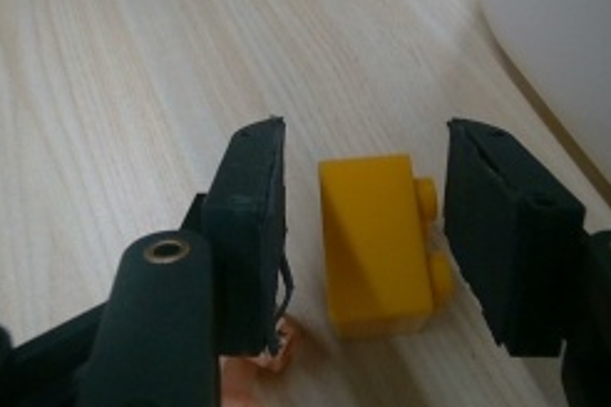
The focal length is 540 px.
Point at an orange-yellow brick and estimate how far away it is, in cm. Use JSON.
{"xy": [388, 279], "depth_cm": 9.9}
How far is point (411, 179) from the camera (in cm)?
10.5
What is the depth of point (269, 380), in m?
0.121
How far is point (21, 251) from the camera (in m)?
0.141
